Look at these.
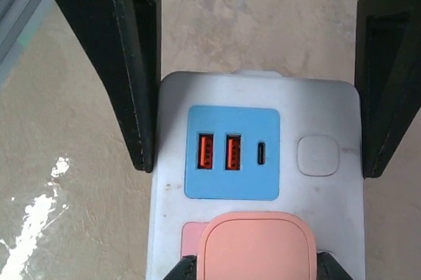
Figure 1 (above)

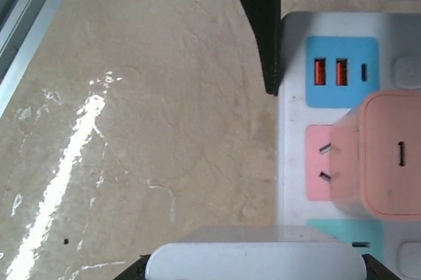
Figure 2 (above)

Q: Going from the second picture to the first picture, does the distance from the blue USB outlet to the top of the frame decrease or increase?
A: Increase
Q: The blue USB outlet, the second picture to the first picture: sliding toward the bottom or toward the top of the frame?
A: Toward the bottom
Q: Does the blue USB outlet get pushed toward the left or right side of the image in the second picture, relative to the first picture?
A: Right
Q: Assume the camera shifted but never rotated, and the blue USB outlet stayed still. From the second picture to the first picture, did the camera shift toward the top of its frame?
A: Yes
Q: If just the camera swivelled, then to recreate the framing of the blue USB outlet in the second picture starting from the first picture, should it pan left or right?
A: Left
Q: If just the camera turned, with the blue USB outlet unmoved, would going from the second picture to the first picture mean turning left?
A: No
